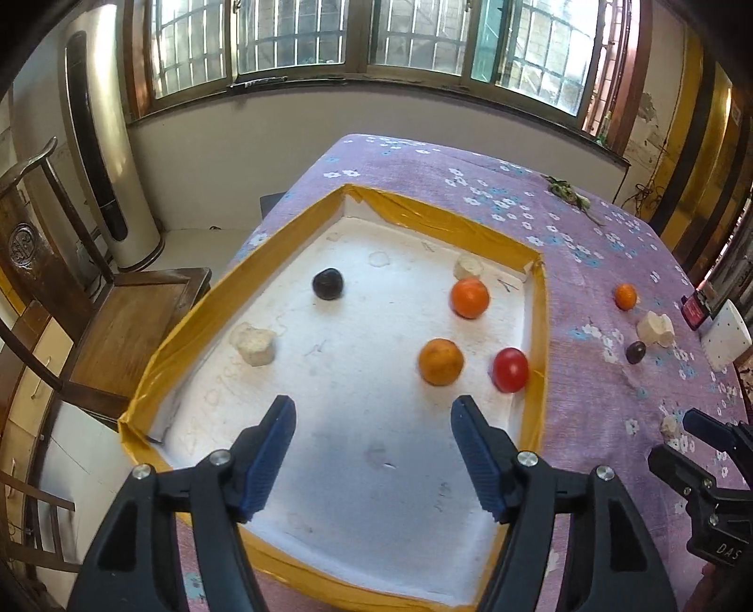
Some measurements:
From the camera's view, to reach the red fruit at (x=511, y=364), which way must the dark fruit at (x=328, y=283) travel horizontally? right
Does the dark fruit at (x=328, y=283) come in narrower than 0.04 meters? yes
